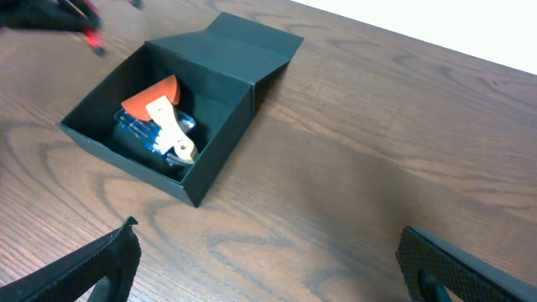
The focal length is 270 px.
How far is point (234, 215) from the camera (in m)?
0.379
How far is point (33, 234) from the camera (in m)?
0.355
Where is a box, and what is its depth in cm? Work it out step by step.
Pixel: (222, 59)
Edges: (132, 55), (247, 128)
Apparent size = √((247 − 132)² + (128 − 55)²) = 136 px
True size ≈ 21.6 cm
Depth = focal length × true size ÷ apparent size = 270 × 21.6 ÷ 136 = 42.9 cm
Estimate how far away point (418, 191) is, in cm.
40.9
